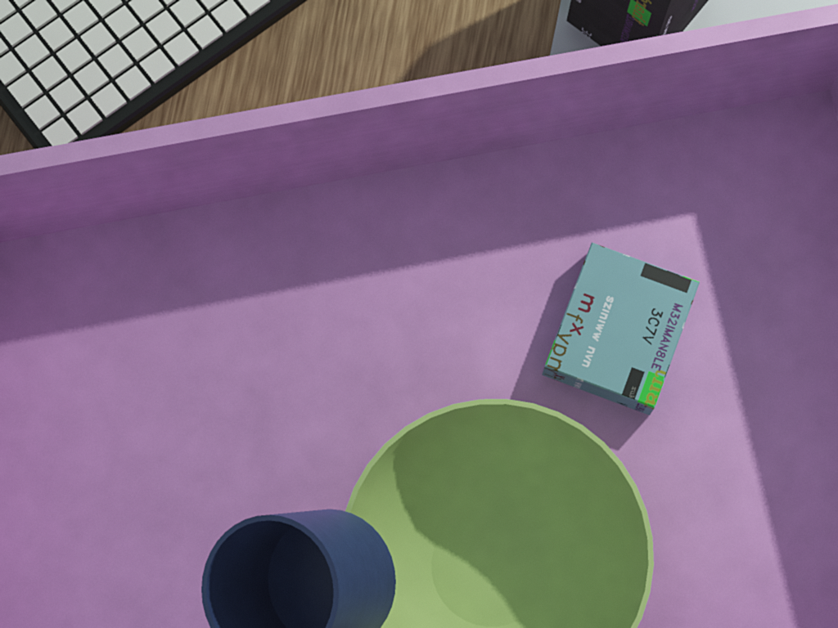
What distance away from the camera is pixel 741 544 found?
113.1 cm

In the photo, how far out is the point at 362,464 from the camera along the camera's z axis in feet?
3.743

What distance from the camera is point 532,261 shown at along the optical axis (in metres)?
1.175

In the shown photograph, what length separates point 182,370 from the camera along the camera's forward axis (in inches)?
45.46

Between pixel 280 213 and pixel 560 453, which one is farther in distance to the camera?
pixel 280 213

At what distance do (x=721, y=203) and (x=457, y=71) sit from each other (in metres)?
0.190

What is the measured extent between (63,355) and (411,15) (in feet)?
1.034

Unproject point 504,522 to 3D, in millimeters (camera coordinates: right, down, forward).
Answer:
(52, 126, 1129)

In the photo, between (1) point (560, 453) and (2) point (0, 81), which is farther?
(2) point (0, 81)

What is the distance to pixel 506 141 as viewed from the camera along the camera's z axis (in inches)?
46.44

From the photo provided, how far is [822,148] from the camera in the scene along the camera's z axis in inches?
47.11

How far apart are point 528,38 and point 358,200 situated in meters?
0.158

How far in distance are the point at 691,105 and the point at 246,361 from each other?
0.323 m

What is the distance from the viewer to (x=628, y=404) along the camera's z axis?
1143 millimetres

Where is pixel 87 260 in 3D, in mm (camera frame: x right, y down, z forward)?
(-208, -34, 1172)

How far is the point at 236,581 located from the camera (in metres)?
1.029

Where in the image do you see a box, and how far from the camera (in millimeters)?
(621, 329), 1140 millimeters
